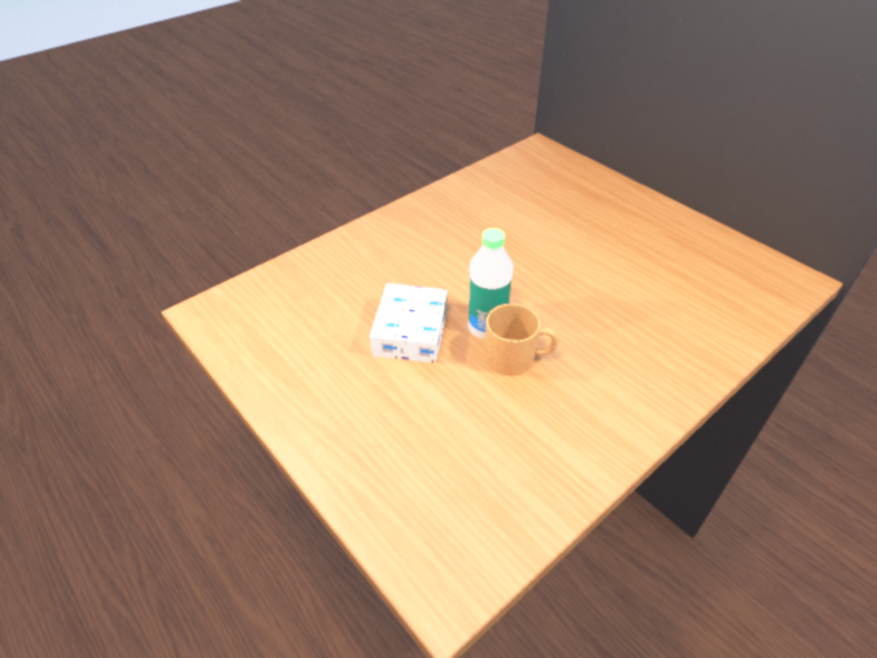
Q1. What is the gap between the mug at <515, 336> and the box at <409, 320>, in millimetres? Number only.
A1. 70

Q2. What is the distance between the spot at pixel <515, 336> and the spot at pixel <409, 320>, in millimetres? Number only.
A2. 166

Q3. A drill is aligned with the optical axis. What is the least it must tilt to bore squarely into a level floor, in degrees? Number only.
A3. 45

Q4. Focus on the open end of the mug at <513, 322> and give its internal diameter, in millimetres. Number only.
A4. 72

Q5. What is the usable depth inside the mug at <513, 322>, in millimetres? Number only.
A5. 70

